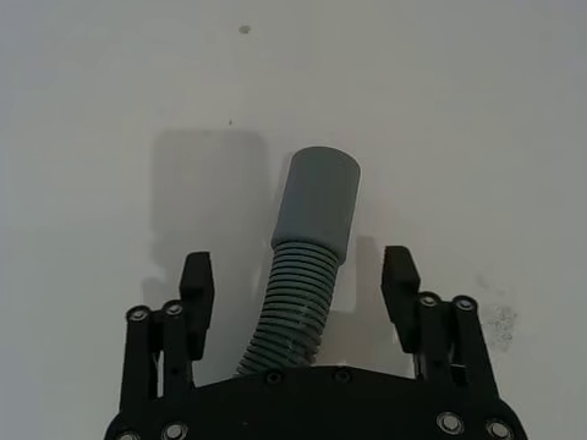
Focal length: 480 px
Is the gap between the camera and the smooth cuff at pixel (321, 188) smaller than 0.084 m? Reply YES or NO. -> NO
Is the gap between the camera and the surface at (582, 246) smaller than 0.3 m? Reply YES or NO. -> YES
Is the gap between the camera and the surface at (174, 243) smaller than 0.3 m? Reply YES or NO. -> YES
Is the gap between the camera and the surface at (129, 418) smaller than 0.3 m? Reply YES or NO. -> YES
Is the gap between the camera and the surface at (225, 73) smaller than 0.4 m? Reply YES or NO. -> YES
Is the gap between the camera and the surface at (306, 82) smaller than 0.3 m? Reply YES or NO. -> YES
